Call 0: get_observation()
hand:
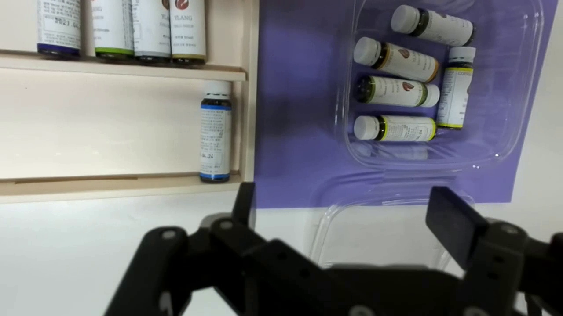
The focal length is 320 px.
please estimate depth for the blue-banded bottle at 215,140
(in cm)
24.5

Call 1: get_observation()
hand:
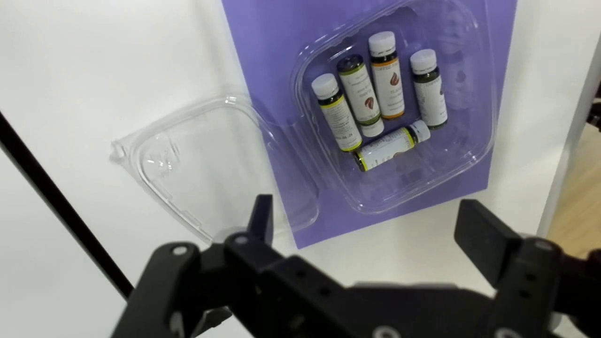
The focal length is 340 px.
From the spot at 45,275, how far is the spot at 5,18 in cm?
26.9

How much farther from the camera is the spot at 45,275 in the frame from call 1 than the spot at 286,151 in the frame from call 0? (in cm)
8.8

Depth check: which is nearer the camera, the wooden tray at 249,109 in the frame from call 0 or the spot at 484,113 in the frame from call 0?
wooden tray at 249,109 in the frame from call 0

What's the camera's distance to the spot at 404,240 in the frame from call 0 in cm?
35.9

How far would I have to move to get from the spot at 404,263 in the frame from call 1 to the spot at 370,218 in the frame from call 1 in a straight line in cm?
11.9

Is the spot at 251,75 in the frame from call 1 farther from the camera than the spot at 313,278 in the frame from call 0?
yes

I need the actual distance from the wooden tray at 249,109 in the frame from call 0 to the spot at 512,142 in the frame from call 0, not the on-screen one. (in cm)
32.1

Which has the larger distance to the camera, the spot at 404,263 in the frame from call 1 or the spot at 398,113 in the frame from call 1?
spot at 404,263 in the frame from call 1

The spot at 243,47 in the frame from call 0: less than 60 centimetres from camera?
yes

